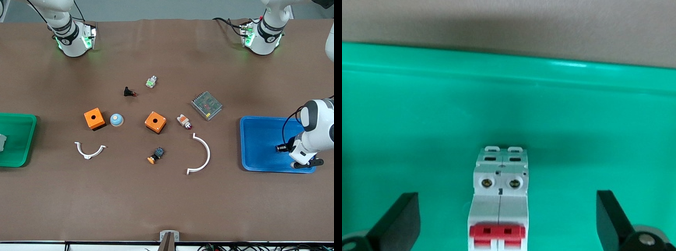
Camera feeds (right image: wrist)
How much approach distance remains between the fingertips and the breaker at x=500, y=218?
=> 9 millimetres.
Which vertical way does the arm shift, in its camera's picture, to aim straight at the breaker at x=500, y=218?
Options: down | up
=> down
